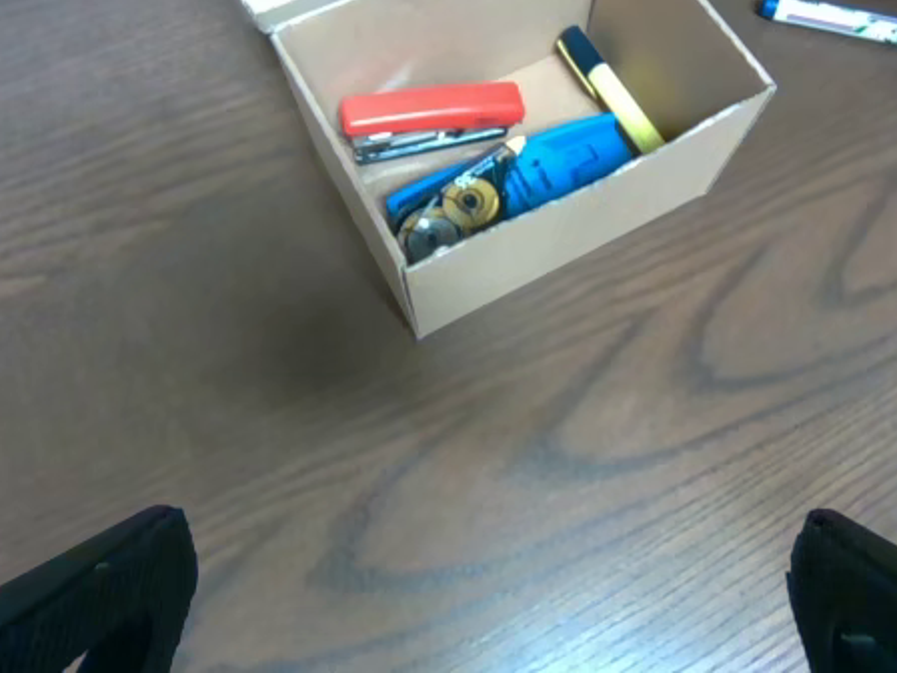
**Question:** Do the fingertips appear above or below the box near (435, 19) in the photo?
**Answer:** below

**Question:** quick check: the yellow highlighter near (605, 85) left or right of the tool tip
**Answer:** right

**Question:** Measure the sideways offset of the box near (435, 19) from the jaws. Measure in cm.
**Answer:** left 2.7

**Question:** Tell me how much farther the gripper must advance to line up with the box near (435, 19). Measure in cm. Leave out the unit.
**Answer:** 30.0

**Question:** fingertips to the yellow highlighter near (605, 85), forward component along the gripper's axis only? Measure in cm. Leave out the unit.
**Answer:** 33.3

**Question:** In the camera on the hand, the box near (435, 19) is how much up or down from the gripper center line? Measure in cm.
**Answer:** up 6.1

